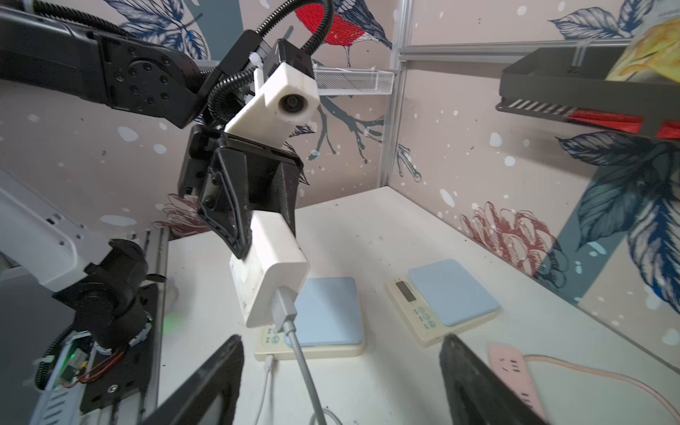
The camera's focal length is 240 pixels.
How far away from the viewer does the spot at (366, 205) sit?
~78.3 centimetres

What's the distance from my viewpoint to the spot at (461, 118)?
~66.3 centimetres

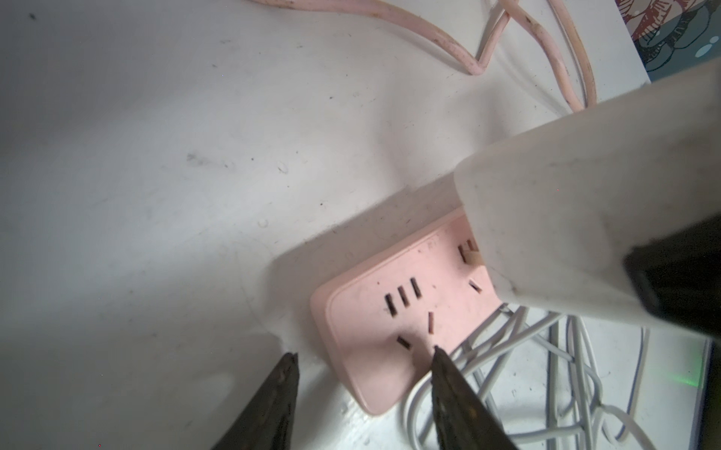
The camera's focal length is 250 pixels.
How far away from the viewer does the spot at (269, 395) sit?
~7.4 centimetres

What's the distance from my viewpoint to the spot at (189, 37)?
~10.0 centimetres

